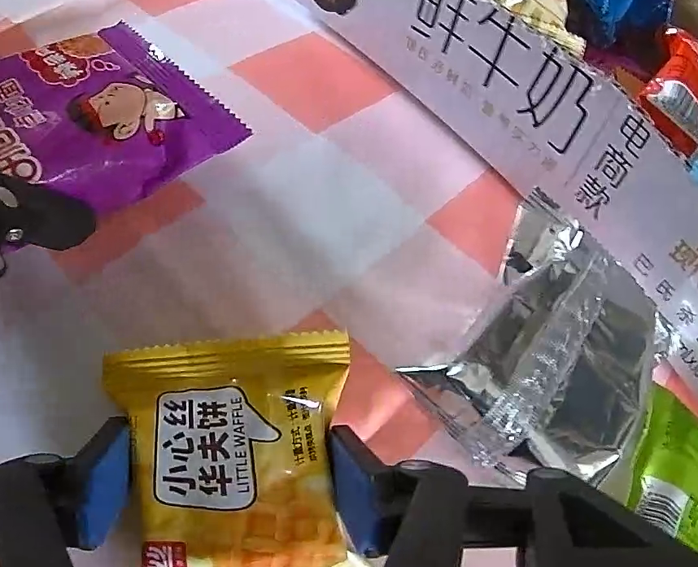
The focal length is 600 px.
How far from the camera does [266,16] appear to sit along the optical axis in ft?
0.918

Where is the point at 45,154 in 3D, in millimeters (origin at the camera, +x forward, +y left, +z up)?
(161, 89, 40)

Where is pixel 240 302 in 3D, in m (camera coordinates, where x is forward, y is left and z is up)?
(0.189, 0.034, -0.006)

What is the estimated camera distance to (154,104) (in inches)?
7.30

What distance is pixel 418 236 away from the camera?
21.7 cm

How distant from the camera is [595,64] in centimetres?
27.0

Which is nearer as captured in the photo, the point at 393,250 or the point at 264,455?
the point at 264,455

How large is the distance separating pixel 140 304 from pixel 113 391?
0.160 ft

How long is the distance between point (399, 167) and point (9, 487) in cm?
19.0

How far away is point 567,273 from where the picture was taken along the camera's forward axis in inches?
7.15

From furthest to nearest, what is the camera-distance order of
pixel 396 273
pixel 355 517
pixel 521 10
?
1. pixel 521 10
2. pixel 396 273
3. pixel 355 517

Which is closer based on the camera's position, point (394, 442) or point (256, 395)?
point (256, 395)

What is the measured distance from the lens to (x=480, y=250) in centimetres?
22.0

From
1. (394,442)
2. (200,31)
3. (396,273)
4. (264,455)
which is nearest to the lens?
(264,455)

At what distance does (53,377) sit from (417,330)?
11.5 cm

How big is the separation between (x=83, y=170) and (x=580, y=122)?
16.4 cm

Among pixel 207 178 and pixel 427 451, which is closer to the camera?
pixel 427 451

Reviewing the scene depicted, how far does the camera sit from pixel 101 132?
0.173 meters

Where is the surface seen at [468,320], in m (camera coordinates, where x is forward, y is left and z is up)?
(0.201, -0.040, -0.012)

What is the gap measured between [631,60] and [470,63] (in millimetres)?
122

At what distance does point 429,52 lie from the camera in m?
0.235

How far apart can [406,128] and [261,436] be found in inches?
6.28

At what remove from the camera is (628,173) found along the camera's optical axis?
189mm
